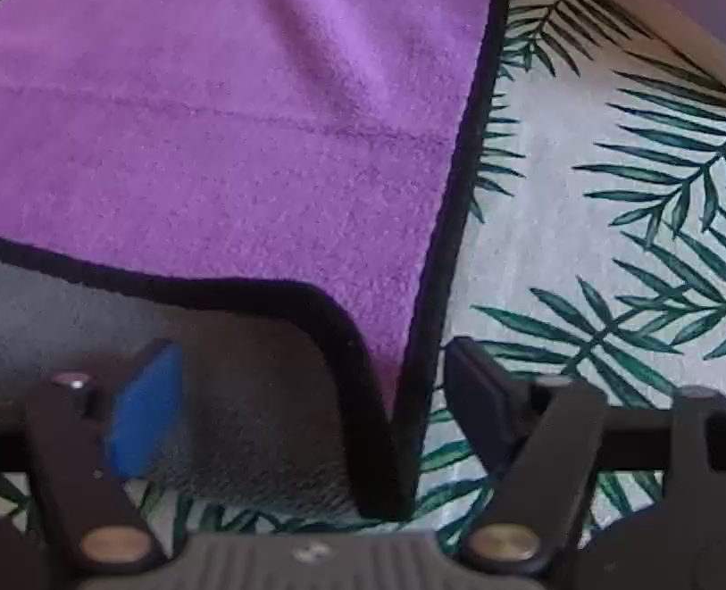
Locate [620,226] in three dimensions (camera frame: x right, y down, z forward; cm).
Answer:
(8.2, -2.0, 19.8)

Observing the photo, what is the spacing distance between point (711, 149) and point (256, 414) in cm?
18.4

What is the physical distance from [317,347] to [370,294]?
0.155 ft

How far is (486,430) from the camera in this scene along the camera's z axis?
10.5 centimetres

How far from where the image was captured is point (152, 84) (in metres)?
0.247

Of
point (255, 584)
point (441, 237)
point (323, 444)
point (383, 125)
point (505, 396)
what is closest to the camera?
point (255, 584)

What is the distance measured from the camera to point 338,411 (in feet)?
0.439

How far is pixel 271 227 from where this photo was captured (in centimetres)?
20.2

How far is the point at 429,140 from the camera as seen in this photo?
218mm

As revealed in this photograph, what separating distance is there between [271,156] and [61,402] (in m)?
0.148

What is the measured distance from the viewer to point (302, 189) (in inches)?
8.26

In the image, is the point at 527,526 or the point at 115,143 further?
the point at 115,143

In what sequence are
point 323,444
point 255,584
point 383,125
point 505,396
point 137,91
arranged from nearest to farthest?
point 255,584 → point 505,396 → point 323,444 → point 383,125 → point 137,91

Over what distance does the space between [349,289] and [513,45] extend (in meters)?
0.138

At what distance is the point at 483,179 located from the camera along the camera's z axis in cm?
21.3

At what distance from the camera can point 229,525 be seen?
6.03 inches

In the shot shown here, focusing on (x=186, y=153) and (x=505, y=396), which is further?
(x=186, y=153)

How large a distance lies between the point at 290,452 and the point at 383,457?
0.020 meters

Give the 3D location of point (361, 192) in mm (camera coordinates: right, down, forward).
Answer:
(0, -32, 208)

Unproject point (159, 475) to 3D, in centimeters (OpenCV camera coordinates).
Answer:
(-4.7, 4.4, 14.9)

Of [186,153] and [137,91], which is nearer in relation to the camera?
[186,153]

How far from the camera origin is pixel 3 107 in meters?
0.248

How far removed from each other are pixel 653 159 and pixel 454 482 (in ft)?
0.437
